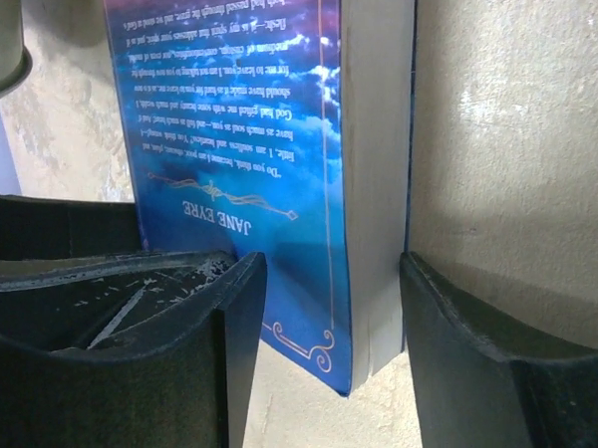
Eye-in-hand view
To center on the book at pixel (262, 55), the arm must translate left.
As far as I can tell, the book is 0.128 meters from the camera.
